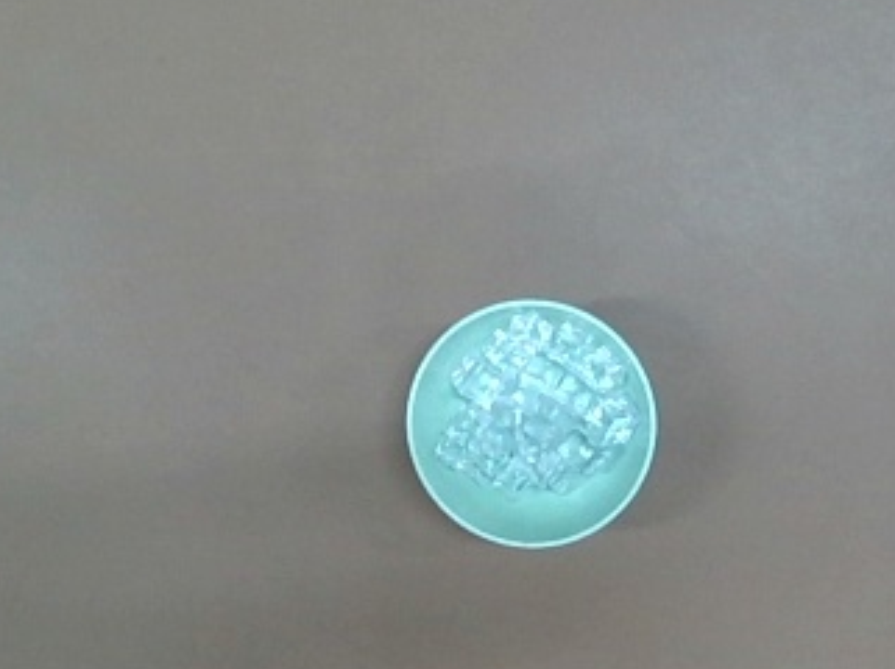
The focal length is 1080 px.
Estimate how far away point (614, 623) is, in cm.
64.8
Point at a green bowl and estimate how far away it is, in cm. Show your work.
Location: (503, 517)
Edge pixels: (408, 423), (656, 423)
Size in the image = 656 - 408 = 248 px
Actual size ≈ 13.5 cm
Distance = focal length · actual size / size in the image = 1080 · 13.5 / 248 = 58.8 cm
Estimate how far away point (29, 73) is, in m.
0.610
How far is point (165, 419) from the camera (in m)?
0.639
